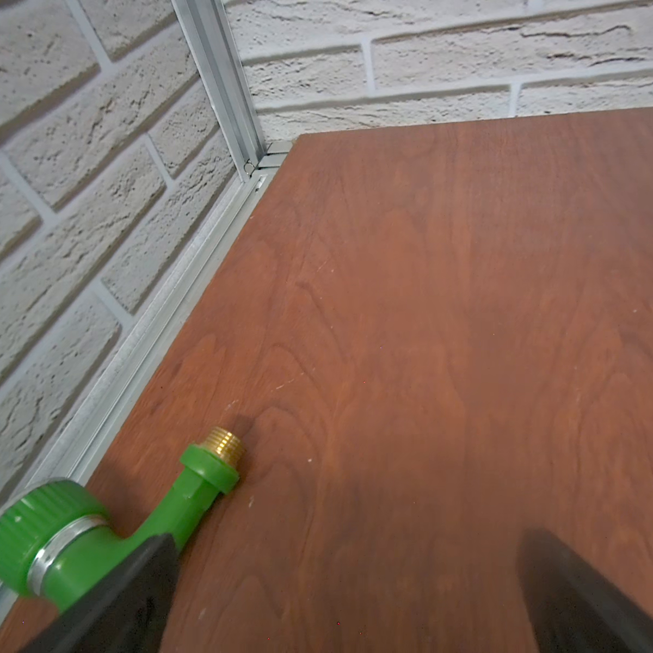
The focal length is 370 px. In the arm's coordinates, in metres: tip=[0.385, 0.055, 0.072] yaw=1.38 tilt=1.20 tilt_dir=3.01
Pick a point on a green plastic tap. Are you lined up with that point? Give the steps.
Green plastic tap: pixel (52, 547)
Where the gripper would land if lowered straight down: (379, 586)
Gap right in the image: about -0.125 m
Gap up in the image: about 0.011 m
Image right, in the arm's axes = (cos(yaw), sin(yaw)) = (cos(1.38), sin(1.38)) = (0.190, 0.982)
Image up, in the arm's axes = (-sin(yaw), cos(yaw)) = (-0.982, 0.190)
Move = gap right * image right + gap up * image up = -0.125 * (0.190, 0.982) + 0.011 * (-0.982, 0.190) = (-0.035, -0.121) m
New position = tip + move = (0.385, 0.055) + (-0.035, -0.121) = (0.350, -0.066) m
Distance to move = sqrt((-0.035)^2 + (-0.121)^2) = 0.126 m
Lined up (within 0.02 m)? 0.126 >= 0.02, so no
